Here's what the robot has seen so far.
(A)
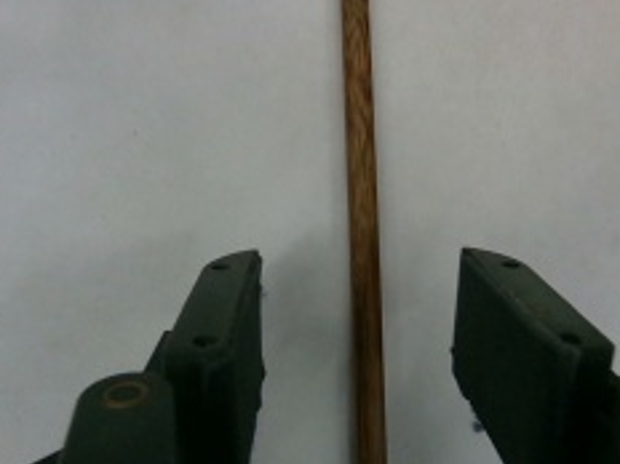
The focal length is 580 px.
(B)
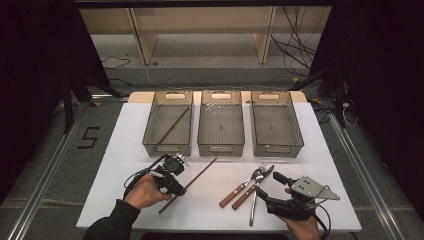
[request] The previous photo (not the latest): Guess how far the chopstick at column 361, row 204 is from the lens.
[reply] About 12.4 centimetres from the camera.
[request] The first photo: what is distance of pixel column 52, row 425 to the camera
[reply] About 12.1 centimetres from the camera.
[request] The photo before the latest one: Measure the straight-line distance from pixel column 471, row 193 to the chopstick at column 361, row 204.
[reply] Straight line: 2.4 centimetres.
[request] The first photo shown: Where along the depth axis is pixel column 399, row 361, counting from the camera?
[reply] Somewhere near 12.6 centimetres.
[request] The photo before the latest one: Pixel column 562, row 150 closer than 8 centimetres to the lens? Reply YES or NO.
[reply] NO
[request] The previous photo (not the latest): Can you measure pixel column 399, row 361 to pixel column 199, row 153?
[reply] roughly 6.2 centimetres
